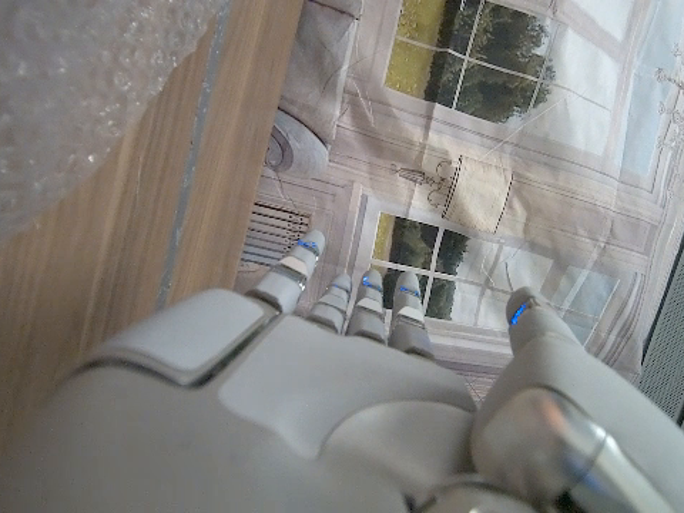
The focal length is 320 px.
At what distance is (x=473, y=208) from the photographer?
1.856 feet

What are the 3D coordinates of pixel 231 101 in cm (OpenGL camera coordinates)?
(-10.7, 14.2, -33.9)

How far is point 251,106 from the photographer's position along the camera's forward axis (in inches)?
15.89

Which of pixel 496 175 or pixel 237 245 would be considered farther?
pixel 496 175

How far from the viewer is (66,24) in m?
0.15

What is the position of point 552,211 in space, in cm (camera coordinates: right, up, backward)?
(39.5, 7.8, -54.9)

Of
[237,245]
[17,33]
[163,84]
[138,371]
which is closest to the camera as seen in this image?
[138,371]

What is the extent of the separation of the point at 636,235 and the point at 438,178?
1.355 ft

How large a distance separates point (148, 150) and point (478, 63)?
0.51 m

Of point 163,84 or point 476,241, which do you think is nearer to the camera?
point 163,84

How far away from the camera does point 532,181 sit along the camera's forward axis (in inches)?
21.38

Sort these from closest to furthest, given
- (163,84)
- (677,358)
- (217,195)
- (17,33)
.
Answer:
(17,33), (163,84), (217,195), (677,358)

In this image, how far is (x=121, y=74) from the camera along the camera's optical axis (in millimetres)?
183

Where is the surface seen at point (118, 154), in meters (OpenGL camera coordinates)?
(-0.122, 0.052, -0.196)

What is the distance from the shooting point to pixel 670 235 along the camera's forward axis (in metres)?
0.56

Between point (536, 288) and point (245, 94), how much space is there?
59.4 cm

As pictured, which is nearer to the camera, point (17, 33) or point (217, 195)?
point (17, 33)

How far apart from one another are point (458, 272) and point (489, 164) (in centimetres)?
19.7

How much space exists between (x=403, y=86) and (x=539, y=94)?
0.759ft

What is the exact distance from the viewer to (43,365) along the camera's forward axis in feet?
0.60

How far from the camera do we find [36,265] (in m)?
0.16

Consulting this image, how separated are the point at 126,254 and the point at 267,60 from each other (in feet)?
0.96

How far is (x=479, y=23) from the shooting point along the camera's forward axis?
49.9cm
